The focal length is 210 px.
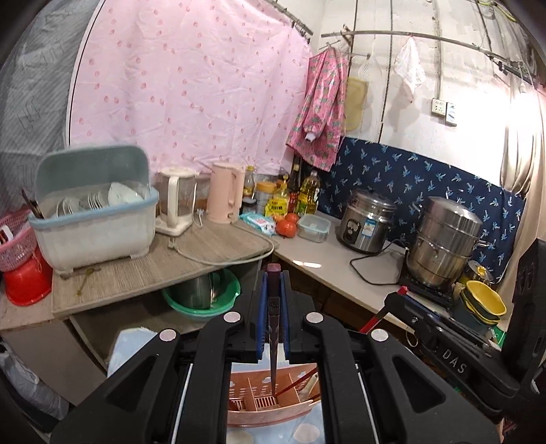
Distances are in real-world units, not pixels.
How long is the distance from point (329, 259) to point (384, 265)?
10.96 inches

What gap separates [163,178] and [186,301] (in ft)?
1.606

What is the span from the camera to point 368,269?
0.798 m

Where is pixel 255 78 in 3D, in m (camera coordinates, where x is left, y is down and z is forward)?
(0.088, -0.706, 0.856)

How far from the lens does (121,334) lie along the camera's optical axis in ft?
1.102

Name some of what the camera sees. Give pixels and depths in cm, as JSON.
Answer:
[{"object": "grey dish bin", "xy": [95, 222], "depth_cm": 37.6}, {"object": "pink kettle", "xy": [225, 192], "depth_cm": 83.1}, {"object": "rice cooker", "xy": [367, 220], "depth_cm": 85.2}, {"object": "tomato", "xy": [285, 226], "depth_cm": 93.1}, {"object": "wooden shelf", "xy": [153, 269], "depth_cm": 51.2}, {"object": "pink curtain", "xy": [191, 95], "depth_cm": 67.1}]

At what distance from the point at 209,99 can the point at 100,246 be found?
0.685m

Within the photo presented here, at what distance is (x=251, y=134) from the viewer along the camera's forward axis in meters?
1.006

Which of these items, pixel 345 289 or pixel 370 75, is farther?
pixel 370 75

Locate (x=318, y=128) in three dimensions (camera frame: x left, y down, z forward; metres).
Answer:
(-0.238, -0.500, 1.027)

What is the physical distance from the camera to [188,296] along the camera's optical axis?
2.495ft

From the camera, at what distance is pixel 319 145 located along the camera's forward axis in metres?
1.175

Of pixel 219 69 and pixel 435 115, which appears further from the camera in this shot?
pixel 435 115

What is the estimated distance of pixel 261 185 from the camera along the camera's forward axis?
1051mm

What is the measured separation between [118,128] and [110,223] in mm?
365

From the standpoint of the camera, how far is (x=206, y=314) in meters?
0.694

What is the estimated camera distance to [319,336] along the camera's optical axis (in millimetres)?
67
